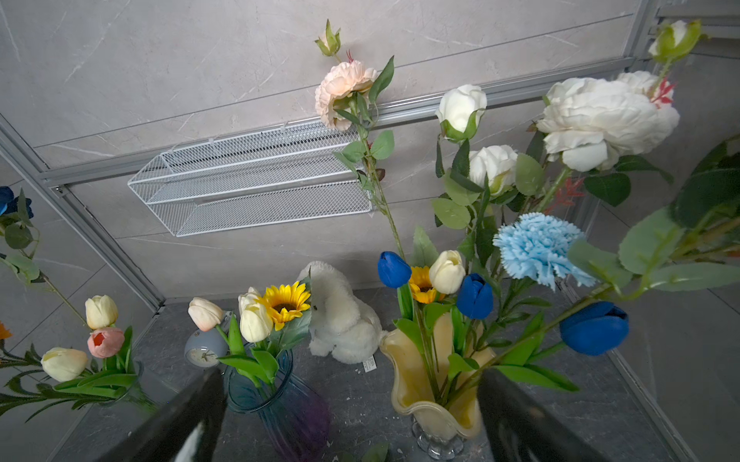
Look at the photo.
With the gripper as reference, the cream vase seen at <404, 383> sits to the right.
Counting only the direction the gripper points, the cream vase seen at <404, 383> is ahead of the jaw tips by 13.9 cm.
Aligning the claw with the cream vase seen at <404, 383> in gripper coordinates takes 5.5 cm to the right and 20.2 cm down.
